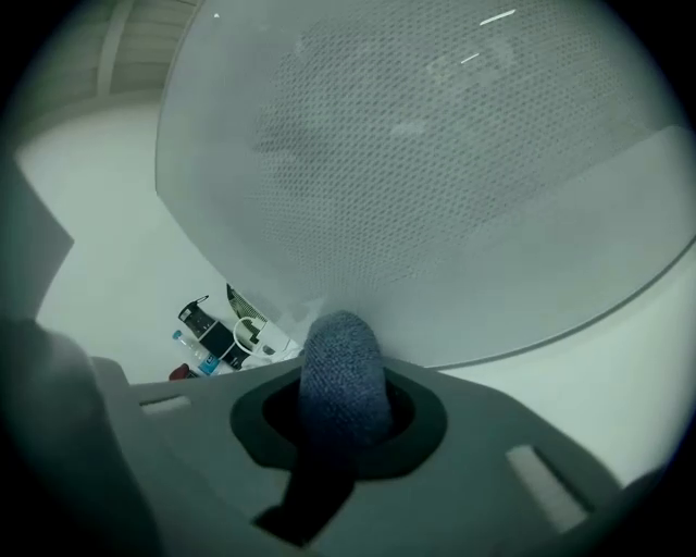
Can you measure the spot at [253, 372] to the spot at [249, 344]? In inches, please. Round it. About 22 in, straight-line.
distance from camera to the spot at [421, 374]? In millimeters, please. Somewhere near 70 mm.
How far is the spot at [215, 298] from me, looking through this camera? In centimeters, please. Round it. That's 50 cm.
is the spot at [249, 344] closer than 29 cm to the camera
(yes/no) No
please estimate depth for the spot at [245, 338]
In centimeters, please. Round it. About 51 cm from the camera.
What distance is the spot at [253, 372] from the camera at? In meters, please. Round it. I'd say 0.07 m.
